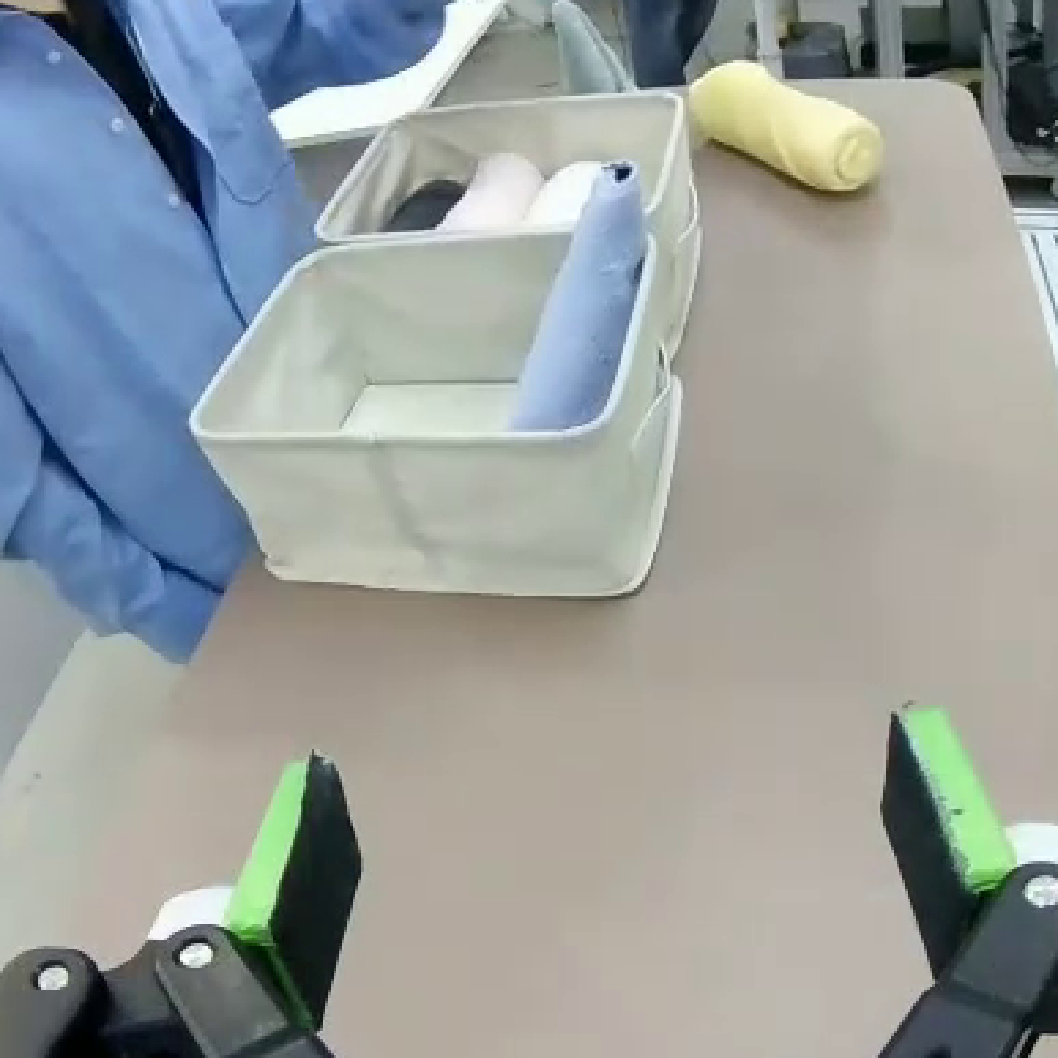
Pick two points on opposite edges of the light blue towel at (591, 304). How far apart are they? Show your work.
True size ≈ 5.4 cm
Edge pixels: (552, 291), (630, 317)
Size in the image = √((630 − 552)² + (317 − 291)²) = 82 px
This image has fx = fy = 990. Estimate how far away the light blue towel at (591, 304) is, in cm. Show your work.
Distance from the camera = focal length × true size / size in the image = 990 × 5.4 / 82 = 65.2 cm
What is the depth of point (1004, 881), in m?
0.091
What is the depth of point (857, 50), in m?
2.976
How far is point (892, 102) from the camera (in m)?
1.027
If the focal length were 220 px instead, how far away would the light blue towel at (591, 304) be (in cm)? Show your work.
Distance from the camera = focal length × true size / size in the image = 220 × 5.4 / 82 = 14.5 cm
